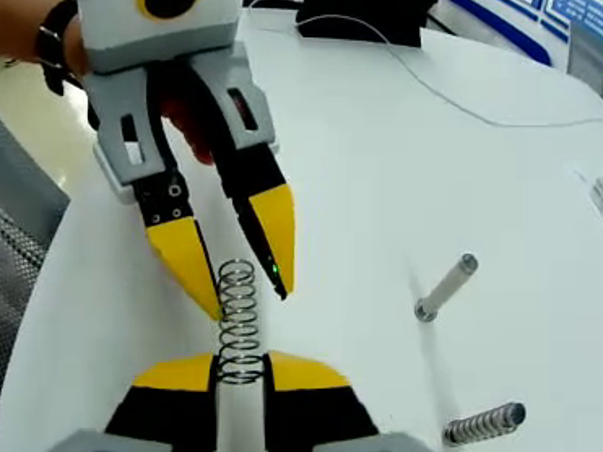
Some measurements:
### Tell me the distance from the viewpoint to the surface at (190, 210).
[A] 76 mm
[B] 460 mm
[C] 139 mm
[D] 252 mm
C

### I want to know how far the surface at (2, 395) is from the camera.
[A] 49 mm
[B] 125 mm
[C] 31 mm
[D] 78 mm
B

### How far is the surface at (329, 288) from me, looking through this camera?
[A] 215 mm
[B] 141 mm
[C] 330 mm
A

### Find the real distance, not the image one, between the surface at (69, 215) and the surface at (2, 395).
[A] 217 mm
[B] 99 mm
[C] 147 mm
[D] 67 mm
C

### Depth of the surface at (125, 217) from the viewer?
[A] 225 mm
[B] 506 mm
[C] 338 mm
A

### How far is it from the surface at (416, 269) over to the surface at (283, 304)?
[A] 57 mm
[B] 99 mm
B

### How far does the camera sit from the surface at (416, 269)?
[A] 234 mm
[B] 405 mm
A

### depth of the surface at (283, 304)
[A] 836 mm
[B] 522 mm
[C] 326 mm
[D] 204 mm
D

